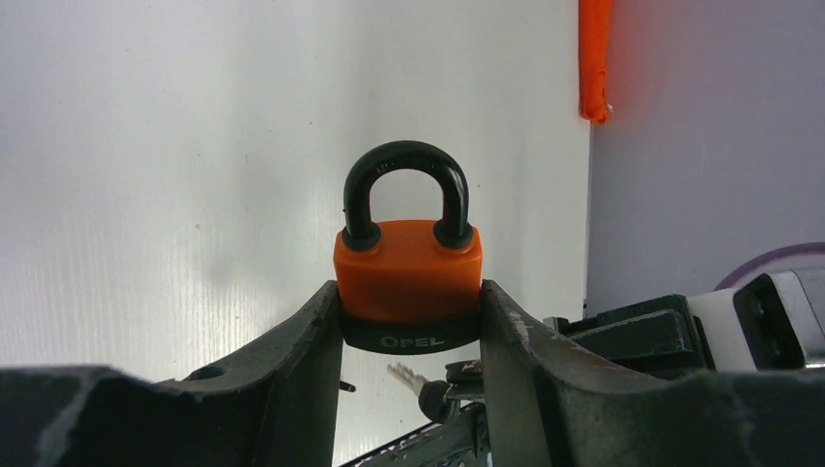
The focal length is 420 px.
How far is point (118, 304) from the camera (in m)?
0.309
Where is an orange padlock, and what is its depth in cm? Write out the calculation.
Pixel: (409, 275)
Endpoints: (335, 247), (482, 247)
Size in pixels = 482 - 335 = 147 px
Physical size ≈ 4.3 cm
Distance = focal length * physical size / size in pixels = 420 * 4.3 / 147 = 12.3 cm
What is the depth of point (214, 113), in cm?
34.4
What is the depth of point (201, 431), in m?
0.049
